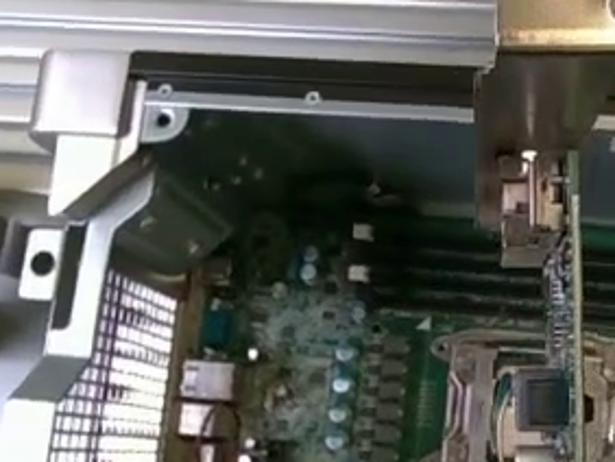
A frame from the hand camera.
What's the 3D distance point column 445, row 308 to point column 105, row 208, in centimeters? 17.0 centimeters
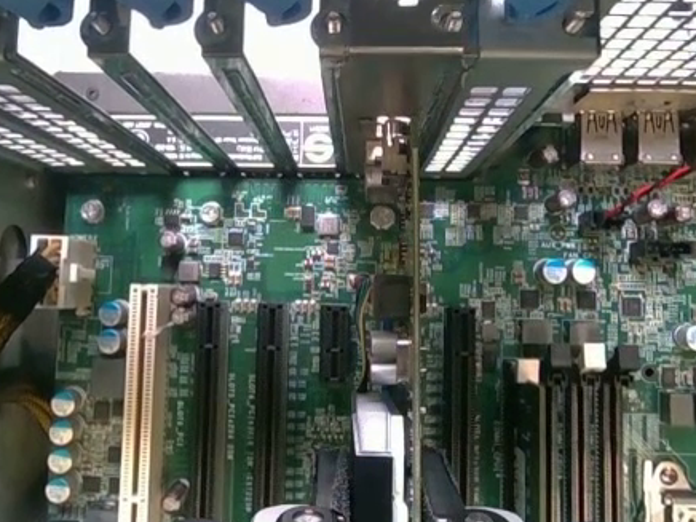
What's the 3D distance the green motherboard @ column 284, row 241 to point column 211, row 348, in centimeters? 4.3 centimeters
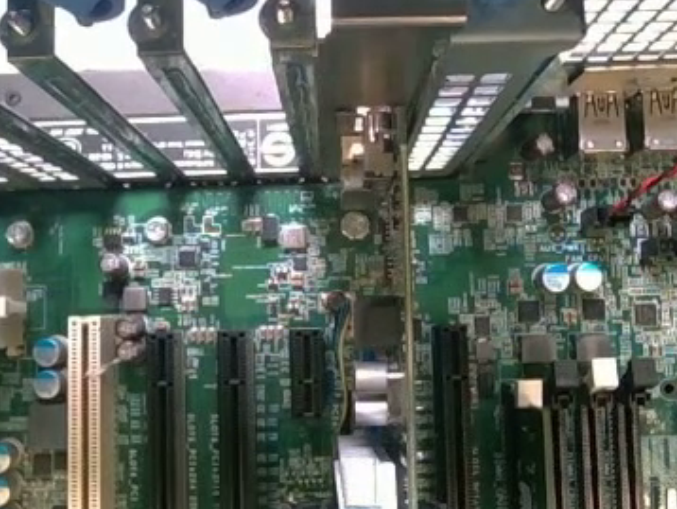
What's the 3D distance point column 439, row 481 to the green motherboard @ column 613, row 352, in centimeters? 6.2 centimeters
